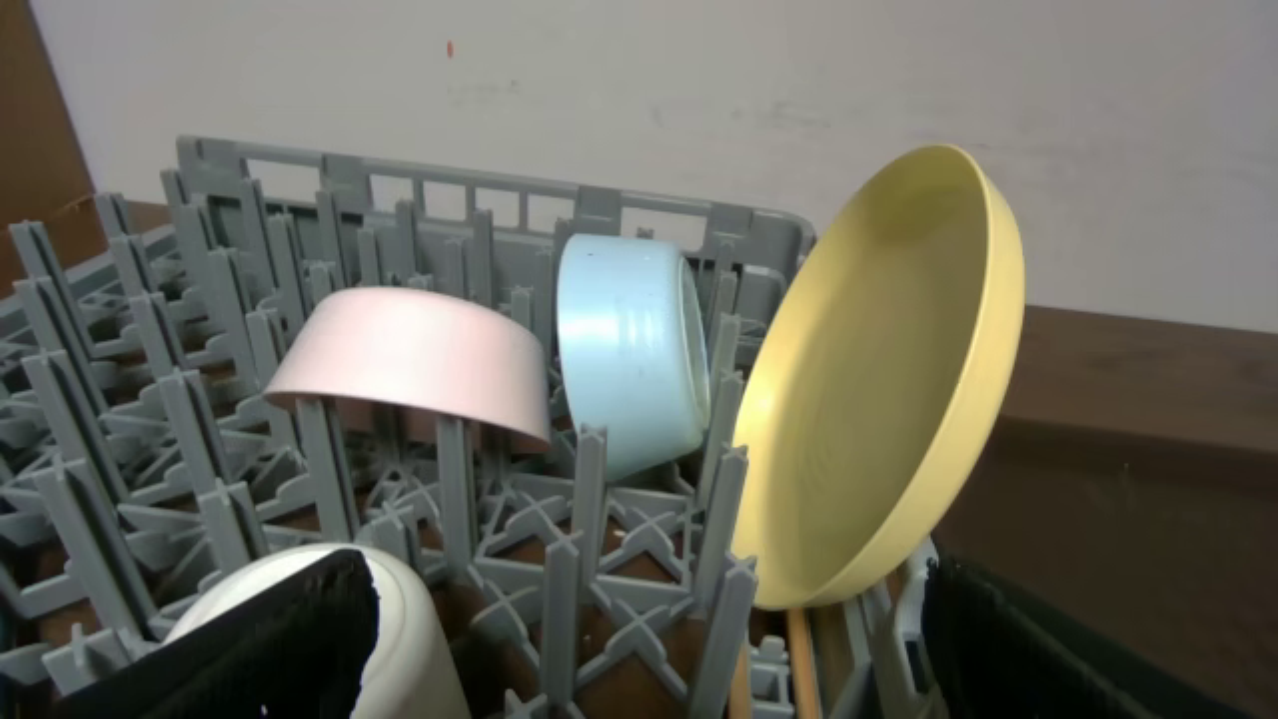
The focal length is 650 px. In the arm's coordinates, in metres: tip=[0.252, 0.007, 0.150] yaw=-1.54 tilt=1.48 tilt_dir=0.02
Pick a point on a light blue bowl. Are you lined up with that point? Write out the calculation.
Light blue bowl: pixel (632, 338)
Where the gripper would land, going straight down: below the picture
Gap right in the picture: about 0.001 m
Gap up in the picture: about 0.165 m
Picture right, in the arm's axes = (cos(yaw), sin(yaw)) = (cos(-1.54), sin(-1.54)) = (0.031, -1.000)
Picture up, in the arm's axes = (-sin(yaw), cos(yaw)) = (1.000, 0.031)
Move = gap right * picture right + gap up * picture up = 0.001 * (0.031, -1.000) + 0.165 * (1.000, 0.031) = (0.165, 0.004) m
Target = tip + move = (0.252, 0.007) + (0.165, 0.004) = (0.417, 0.011) m
Length of the move = sqrt(0.165^2 + 0.004^2) = 0.165 m
Lined up (within 0.02 m)? 0.165 >= 0.02, so no
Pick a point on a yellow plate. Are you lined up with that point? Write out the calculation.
Yellow plate: pixel (881, 372)
Where the gripper would land, going straight down: below the picture
Gap right in the picture: about 0.106 m
Gap up in the picture: about 0.165 m
Picture right, in the arm's axes = (cos(yaw), sin(yaw)) = (cos(-1.54), sin(-1.54)) = (0.031, -1.000)
Picture up, in the arm's axes = (-sin(yaw), cos(yaw)) = (1.000, 0.031)
Move = gap right * picture right + gap up * picture up = 0.106 * (0.031, -1.000) + 0.165 * (1.000, 0.031) = (0.168, -0.101) m
Target = tip + move = (0.252, 0.007) + (0.168, -0.101) = (0.420, -0.094) m
Length of the move = sqrt(0.168^2 + (-0.101)^2) = 0.196 m
Lined up (within 0.02 m)? 0.196 >= 0.02, so no
